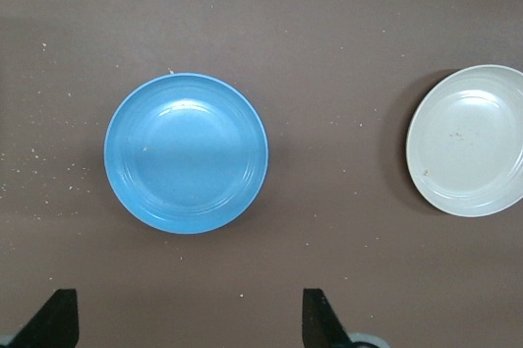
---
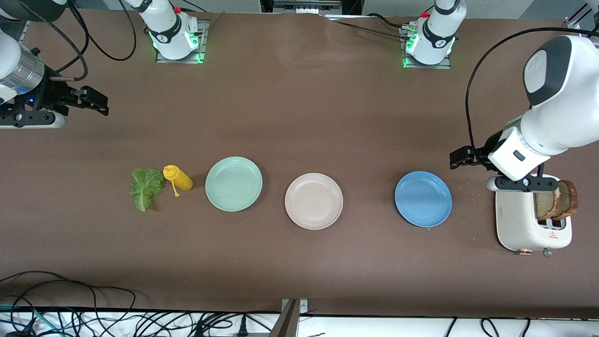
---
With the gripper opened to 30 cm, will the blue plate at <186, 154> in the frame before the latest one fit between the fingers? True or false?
true
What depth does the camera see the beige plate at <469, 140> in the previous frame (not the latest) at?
49.8 cm
